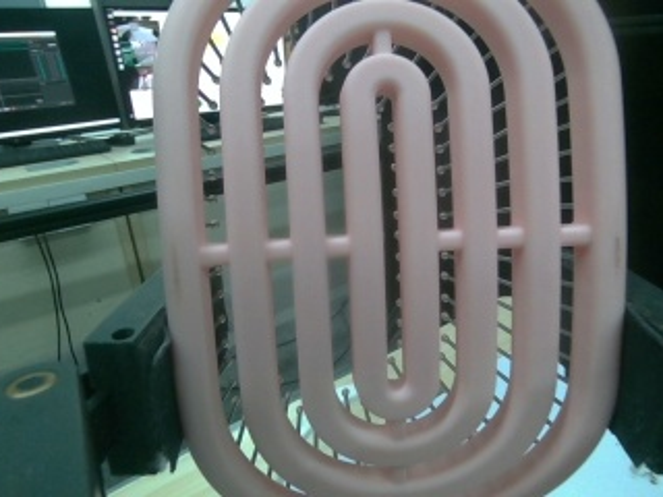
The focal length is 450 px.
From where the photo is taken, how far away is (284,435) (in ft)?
0.24

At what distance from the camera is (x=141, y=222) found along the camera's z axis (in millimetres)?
1338

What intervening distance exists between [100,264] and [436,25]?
4.560 feet

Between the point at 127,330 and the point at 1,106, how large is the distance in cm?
162.7

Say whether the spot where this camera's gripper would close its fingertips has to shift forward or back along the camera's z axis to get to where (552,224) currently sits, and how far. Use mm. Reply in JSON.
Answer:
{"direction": "back", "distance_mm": 46}

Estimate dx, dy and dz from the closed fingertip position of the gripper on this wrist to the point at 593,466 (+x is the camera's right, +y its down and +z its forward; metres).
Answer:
(0.204, 0.173, 0.250)

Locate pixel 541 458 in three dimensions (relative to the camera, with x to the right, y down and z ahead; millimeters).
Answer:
(36, 36, 75)

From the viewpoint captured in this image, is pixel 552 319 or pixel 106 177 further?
pixel 106 177

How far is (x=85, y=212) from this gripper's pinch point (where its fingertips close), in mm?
897

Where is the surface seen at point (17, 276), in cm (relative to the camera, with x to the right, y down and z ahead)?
(-80.3, 7.1, 116.3)

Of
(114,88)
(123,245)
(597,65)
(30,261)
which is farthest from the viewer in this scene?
(114,88)

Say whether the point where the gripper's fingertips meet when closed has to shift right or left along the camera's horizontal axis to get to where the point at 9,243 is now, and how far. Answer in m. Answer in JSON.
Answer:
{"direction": "left", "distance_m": 0.815}

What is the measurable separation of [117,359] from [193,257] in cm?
1.9

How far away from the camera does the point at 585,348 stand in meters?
0.07

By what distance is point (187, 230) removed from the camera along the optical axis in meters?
0.07

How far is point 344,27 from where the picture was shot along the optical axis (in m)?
0.07

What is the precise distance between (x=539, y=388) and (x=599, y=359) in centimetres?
1.1

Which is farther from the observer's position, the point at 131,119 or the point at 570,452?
the point at 131,119

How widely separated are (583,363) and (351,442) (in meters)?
0.04

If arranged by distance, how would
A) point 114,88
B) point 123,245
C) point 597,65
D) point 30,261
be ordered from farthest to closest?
point 114,88, point 123,245, point 30,261, point 597,65

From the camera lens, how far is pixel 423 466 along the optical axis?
0.241 ft

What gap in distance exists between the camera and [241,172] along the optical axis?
6.8cm

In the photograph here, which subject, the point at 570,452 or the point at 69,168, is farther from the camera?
the point at 69,168

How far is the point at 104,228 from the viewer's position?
1269 mm

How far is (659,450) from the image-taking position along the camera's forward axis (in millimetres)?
65

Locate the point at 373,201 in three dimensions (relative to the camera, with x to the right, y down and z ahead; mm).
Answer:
(6, -7, 68)

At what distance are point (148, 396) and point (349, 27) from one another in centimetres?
6.4
